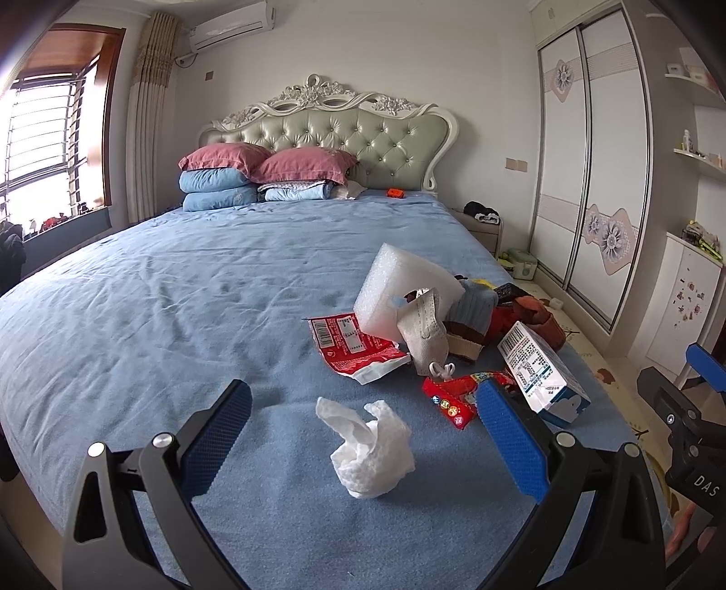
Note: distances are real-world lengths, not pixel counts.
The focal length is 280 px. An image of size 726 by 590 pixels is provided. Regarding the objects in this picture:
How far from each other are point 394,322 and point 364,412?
9.5 cm

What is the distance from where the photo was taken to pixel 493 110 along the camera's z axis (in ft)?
5.280

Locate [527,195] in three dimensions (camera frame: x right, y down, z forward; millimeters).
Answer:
(1333, -882, 1885)

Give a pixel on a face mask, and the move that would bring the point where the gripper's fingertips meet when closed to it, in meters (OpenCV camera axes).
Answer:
[424,336], offset (0.054, -0.005, 0.114)

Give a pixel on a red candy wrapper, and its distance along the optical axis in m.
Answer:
(454, 397), 0.198 m

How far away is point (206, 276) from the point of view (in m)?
0.505

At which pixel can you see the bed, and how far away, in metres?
[159,295], 0.416 metres

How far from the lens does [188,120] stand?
1.788 m

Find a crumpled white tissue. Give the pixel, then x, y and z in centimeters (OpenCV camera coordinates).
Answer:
[370, 449], at (0.3, 7.7, 13.2)

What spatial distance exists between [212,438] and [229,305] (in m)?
0.354

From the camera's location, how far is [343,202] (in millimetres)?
1395

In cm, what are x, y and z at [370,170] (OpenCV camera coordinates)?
(3.8, -95.8, 185.2)

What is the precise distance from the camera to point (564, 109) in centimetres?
121.6

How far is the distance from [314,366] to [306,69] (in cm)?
236.7

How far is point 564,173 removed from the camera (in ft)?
4.676

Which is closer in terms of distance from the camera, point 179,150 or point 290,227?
point 290,227

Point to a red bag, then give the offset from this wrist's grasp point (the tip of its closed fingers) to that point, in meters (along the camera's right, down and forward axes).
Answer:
(359,347), offset (-0.006, 0.013, 0.167)

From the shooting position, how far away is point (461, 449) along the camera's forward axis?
18.0 cm

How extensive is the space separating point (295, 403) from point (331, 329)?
0.319 feet

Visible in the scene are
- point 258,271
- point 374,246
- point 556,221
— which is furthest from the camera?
point 556,221

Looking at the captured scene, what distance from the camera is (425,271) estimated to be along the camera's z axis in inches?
10.21

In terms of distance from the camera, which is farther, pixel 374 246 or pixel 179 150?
pixel 179 150
